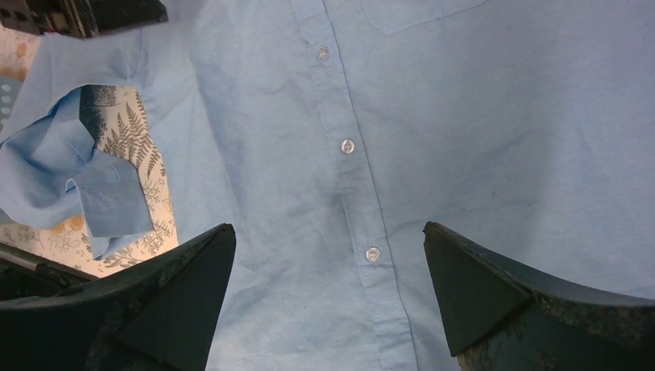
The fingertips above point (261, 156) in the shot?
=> No
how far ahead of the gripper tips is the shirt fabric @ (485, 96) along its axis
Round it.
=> 0.13 m
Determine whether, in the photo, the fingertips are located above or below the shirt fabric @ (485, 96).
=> Below
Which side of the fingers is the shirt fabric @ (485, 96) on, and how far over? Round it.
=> Right by 0.11 m
